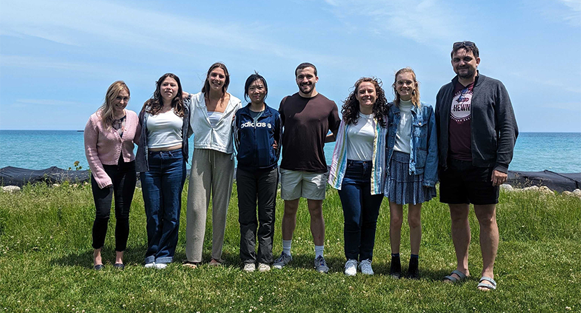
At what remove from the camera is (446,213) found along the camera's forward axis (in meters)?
7.73

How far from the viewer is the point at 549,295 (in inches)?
180

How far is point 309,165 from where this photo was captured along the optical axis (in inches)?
203

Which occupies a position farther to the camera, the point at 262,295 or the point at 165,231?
the point at 165,231

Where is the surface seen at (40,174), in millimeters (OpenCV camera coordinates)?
(-8673, 616, 15367)

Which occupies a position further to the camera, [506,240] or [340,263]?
[506,240]

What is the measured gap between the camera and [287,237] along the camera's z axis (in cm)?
556

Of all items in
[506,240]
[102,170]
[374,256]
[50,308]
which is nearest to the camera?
[50,308]

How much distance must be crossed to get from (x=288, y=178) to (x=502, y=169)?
231cm

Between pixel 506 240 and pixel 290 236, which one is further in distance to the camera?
pixel 506 240

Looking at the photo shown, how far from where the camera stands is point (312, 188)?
521cm

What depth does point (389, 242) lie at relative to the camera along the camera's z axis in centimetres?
687

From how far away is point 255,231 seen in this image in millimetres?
5414

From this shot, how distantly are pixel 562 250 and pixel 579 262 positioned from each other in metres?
0.70

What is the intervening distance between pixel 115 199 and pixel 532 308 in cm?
455

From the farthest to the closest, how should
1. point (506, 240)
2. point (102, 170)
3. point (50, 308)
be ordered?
point (506, 240), point (102, 170), point (50, 308)

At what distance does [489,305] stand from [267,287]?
2.21 metres

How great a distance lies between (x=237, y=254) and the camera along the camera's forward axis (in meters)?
6.09

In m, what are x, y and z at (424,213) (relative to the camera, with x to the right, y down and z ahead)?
(2.38, 1.02, 7.85)

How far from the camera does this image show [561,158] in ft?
155

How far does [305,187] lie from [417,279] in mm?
1647

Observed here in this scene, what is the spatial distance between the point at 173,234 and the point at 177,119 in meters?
1.40

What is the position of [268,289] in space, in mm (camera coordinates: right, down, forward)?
(-227, 1402, 4656)
